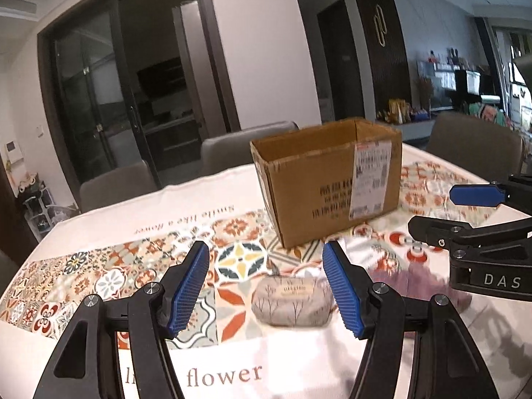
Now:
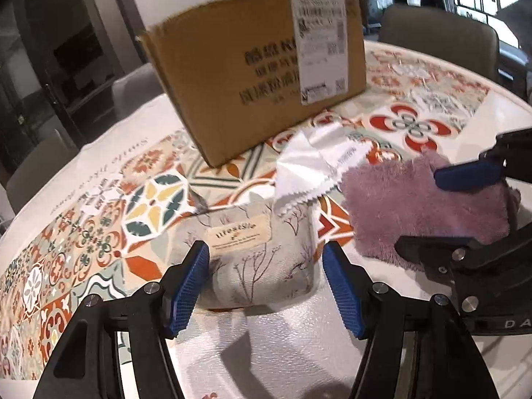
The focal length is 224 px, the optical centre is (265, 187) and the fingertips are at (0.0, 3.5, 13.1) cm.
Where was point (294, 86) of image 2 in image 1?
[346, 208]
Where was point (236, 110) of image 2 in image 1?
[308, 219]
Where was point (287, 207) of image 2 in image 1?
[324, 283]
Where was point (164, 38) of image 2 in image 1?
[277, 173]
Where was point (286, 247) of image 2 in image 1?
[318, 300]
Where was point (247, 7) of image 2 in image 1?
[327, 160]
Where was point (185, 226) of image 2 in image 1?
[265, 281]
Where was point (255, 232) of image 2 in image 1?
[305, 291]
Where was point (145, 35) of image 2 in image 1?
[264, 164]
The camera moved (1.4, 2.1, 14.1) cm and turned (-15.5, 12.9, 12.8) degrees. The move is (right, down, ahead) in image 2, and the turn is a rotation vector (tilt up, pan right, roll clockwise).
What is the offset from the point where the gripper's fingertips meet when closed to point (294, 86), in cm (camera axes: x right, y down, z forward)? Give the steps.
Match in image 1: (346, 208)
Lens distortion: too large to triangulate
Depth by eye ~ 20.4 cm
Right of the camera ~ 2.8 cm
Down from the camera ~ -10.1 cm
From the fingertips = (right, down, depth) - fingertips = (2.8, -10.1, 20.4) - (0.0, 3.5, 13.1) = (2.8, -13.6, 7.3) cm
Between the fingers? no
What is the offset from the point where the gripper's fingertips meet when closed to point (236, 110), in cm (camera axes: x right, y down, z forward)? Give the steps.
Match in image 1: (308, 219)
Lens distortion: too large to triangulate
Depth by eye ~ 19.0 cm
Right of the camera ~ -2.6 cm
Down from the camera ~ -6.9 cm
From the fingertips = (right, down, depth) - fingertips = (-2.6, -6.9, 19.0) - (0.0, 3.5, 13.1) = (-2.6, -10.4, 5.9) cm
Between the fingers? no
